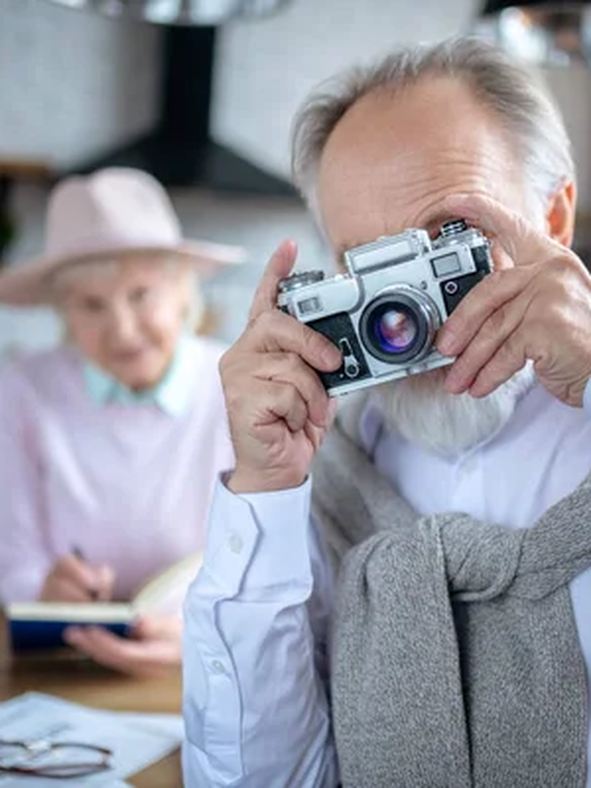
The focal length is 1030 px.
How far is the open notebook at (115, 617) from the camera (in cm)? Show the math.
Edge pixels: (5, 616), (201, 564)
Physical size ≈ 27.4 cm
Apparent size = sqrt((201 - 5)^2 + (616 - 564)^2) = 203 px
Distance from the camera = focal length * physical size / apparent size = 1030 * 27.4 / 203 = 139.0 cm
